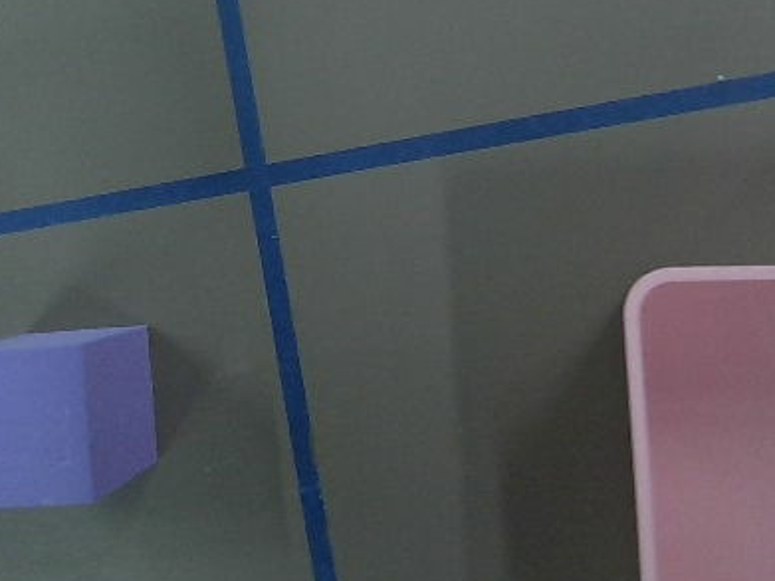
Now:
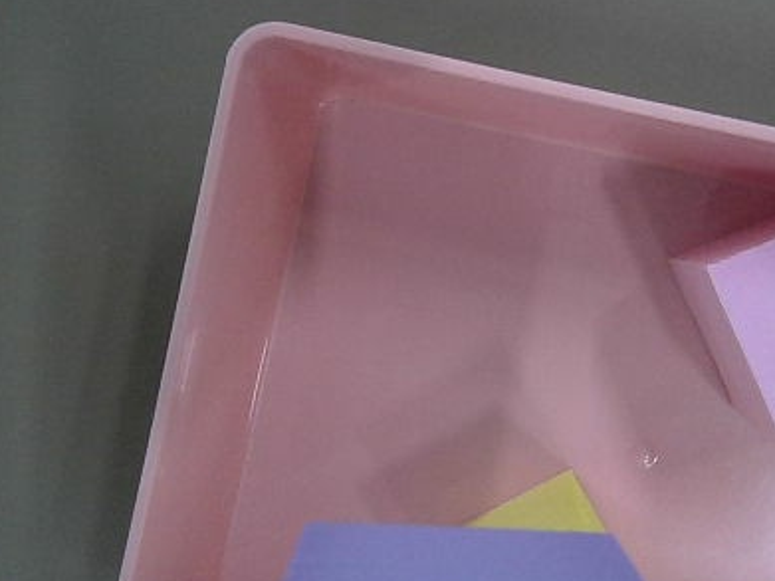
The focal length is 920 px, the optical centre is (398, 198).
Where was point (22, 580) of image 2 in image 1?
out of view
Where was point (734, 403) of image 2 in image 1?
out of view
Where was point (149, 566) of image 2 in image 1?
out of view
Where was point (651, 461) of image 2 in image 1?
out of view
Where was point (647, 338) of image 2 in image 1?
out of view
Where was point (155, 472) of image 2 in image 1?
out of view
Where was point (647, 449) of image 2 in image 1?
out of view
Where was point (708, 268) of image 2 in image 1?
out of view
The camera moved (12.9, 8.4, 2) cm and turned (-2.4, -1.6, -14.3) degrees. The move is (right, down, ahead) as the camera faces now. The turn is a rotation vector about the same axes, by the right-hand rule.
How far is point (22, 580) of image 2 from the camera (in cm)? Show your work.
In image 1: out of view, so can't triangulate
Depth ≈ 38.3 cm
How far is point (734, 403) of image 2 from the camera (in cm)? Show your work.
In image 1: out of view, so can't triangulate
Depth ≈ 35.0 cm
